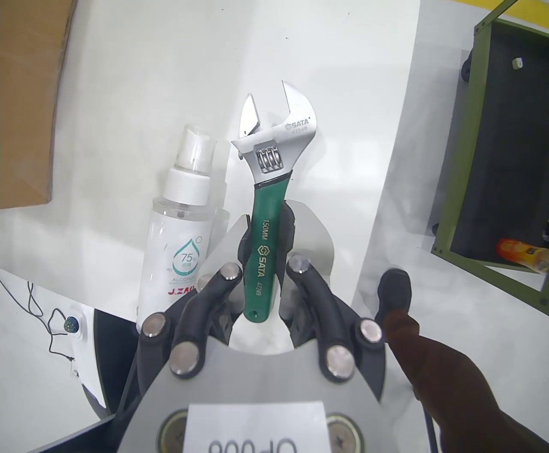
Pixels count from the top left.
closer to camera: the adjustable wrench at pixel (x=268, y=179) or point (x=81, y=41)? The adjustable wrench at pixel (x=268, y=179)
What's farther from the viewpoint: point (x=176, y=76) or point (x=449, y=110)? Point (x=449, y=110)
Is it the case that the small spray bottle at pixel (x=180, y=231) is closer to the camera than point (x=219, y=300)? Reply YES or NO. NO
Tell me if point (x=117, y=70) is nearer to the camera than 10 inches. Reply YES or NO. YES
Tell me how far into the scene point (x=233, y=125) sits, measured from the camera. 5.4 inches
